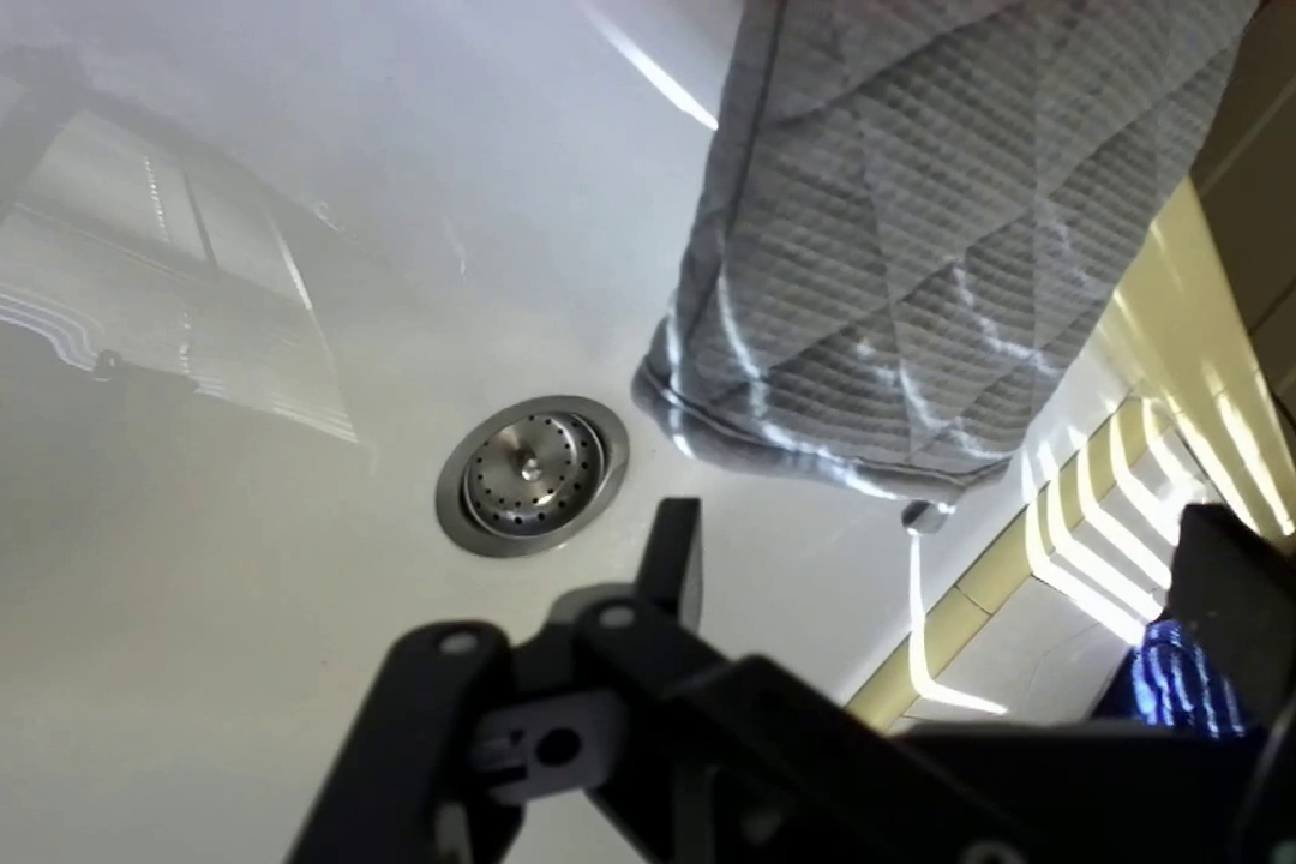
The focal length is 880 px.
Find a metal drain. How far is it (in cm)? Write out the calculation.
Position in the image: (534, 469)
Opposite edges: (450, 537), (613, 414)
Size in pixels = √((613 - 450)² + (537 - 414)²) = 204 px
Real size ≈ 11.0 cm
Depth = focal length × real size / size in pixels = 880 × 11.0 / 204 = 47.5 cm
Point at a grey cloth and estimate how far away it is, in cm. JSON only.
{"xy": [960, 136], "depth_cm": 18.7}
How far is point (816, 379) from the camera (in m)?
0.201
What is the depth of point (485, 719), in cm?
10.0
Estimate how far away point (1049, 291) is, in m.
0.236
